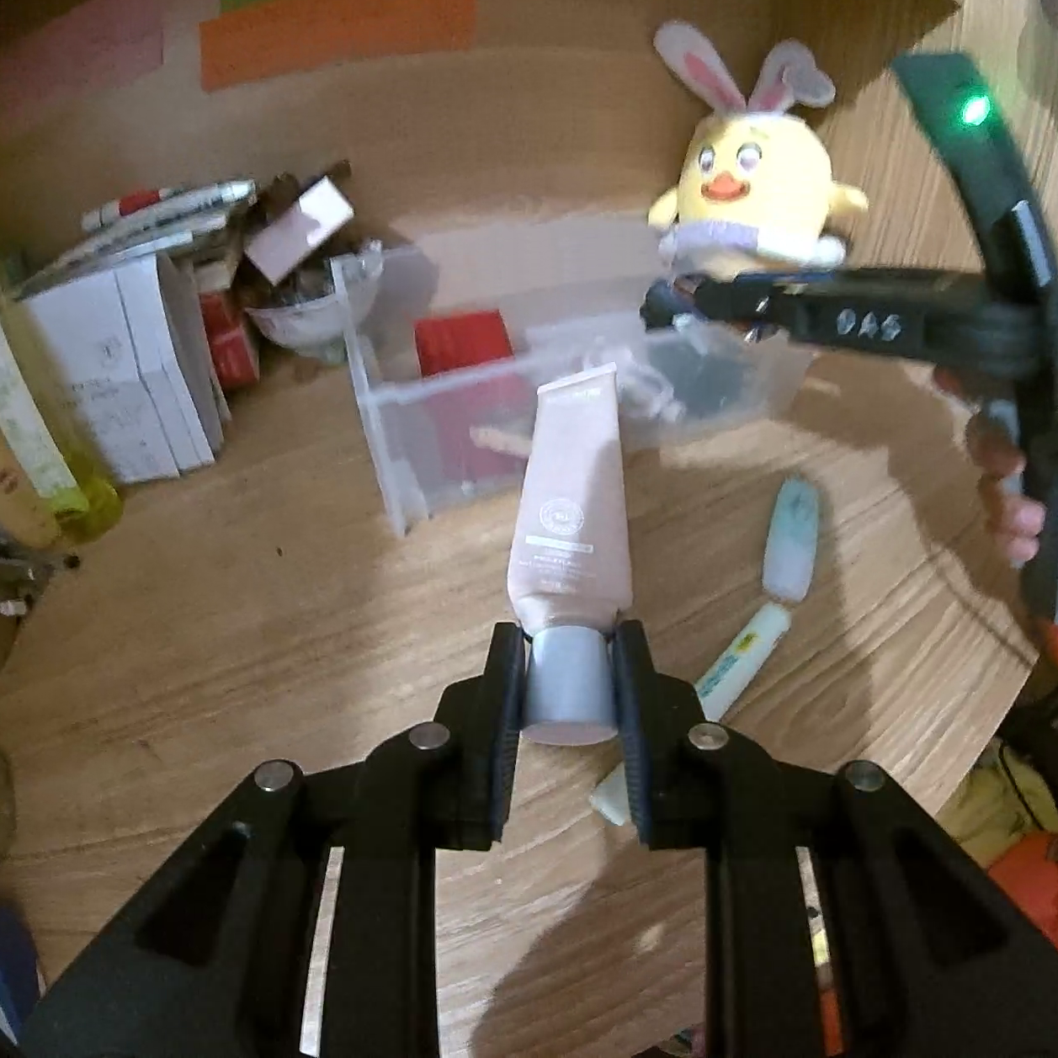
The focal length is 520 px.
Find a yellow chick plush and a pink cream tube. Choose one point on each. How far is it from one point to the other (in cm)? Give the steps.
Yellow chick plush: at (755, 197), depth: about 35.5 cm
Pink cream tube: at (568, 581), depth: about 12.7 cm
Offset across the image: about 31.7 cm
Depth offset = 35.5 - 12.7 = 22.8 cm
Total distance = sqrt(offset across the image^2 + depth offset^2) = sqrt(31.7^2 + 22.8^2) = 39.0 cm
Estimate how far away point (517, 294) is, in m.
0.339
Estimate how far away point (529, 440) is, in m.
0.231
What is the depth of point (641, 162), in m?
0.423
